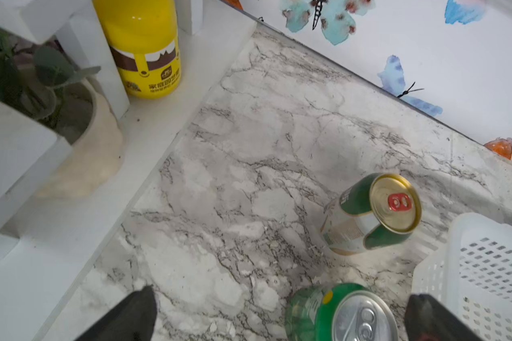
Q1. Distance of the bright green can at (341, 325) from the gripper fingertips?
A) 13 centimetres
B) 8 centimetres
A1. A

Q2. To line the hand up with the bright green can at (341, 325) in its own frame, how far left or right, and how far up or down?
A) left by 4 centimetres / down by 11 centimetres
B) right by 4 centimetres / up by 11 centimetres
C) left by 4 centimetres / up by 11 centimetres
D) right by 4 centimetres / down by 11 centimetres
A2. D

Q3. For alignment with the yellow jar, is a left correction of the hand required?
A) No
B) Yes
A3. B

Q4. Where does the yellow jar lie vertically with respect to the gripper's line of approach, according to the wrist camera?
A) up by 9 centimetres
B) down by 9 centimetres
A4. A

